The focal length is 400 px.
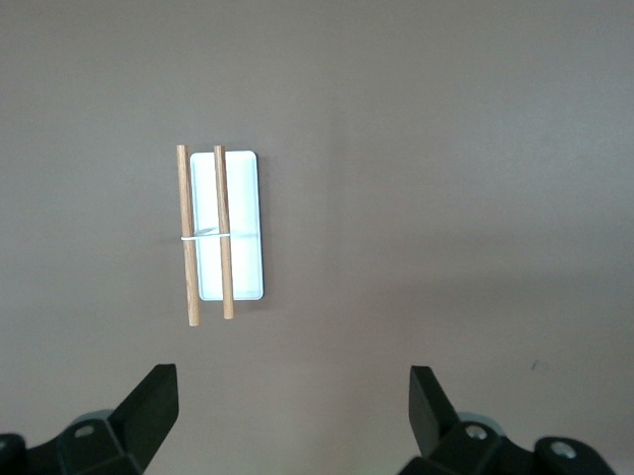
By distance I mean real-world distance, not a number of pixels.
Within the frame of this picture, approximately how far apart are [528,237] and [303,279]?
14.42 inches

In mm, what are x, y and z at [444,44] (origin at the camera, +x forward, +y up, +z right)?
(600, 296, 195)

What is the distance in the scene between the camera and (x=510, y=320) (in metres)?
0.638

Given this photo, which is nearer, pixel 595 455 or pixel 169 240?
pixel 595 455

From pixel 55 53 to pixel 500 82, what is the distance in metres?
0.705

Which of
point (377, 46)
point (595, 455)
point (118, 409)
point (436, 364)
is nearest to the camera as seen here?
point (595, 455)

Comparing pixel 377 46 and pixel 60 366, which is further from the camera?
pixel 60 366

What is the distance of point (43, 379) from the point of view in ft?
2.269

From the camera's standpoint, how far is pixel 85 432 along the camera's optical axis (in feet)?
0.345

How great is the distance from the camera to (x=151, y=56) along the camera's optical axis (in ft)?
2.055

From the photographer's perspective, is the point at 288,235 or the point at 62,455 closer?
the point at 62,455

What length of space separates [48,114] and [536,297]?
85.1cm

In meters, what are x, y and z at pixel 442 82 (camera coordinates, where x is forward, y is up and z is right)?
(0.607, 0.239, 0.193)

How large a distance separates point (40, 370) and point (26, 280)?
6.41 inches

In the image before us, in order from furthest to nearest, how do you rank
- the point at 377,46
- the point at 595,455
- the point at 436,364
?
1. the point at 436,364
2. the point at 377,46
3. the point at 595,455

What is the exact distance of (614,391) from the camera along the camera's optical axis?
2.100ft

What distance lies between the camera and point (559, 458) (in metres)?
0.093

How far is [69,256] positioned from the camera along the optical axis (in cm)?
66.7

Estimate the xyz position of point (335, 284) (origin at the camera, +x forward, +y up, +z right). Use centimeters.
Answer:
(64.7, -7.7, 3.0)

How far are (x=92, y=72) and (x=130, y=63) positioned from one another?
0.066 metres

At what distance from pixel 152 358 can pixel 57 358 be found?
171 mm

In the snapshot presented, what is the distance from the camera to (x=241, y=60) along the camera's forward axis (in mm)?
620

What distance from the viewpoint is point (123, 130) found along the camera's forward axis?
2.102 feet
